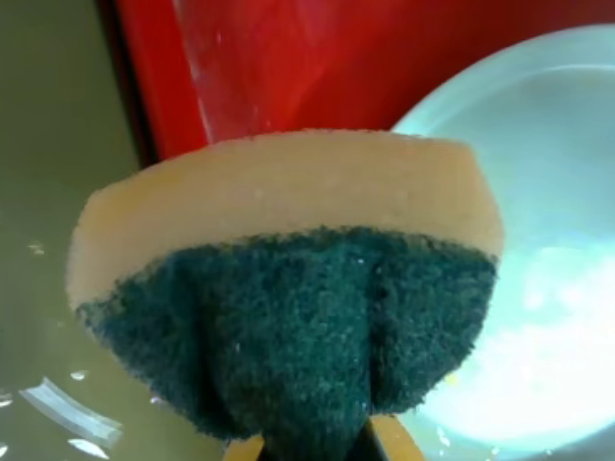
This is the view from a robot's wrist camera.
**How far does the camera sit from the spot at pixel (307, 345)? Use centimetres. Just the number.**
6.5

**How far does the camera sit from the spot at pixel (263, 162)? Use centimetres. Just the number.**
6.6

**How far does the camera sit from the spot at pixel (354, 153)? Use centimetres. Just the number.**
6.6

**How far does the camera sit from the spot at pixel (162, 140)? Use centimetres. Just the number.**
17.6

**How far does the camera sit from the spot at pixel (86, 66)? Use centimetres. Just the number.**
17.3

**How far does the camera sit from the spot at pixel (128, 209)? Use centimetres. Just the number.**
6.8

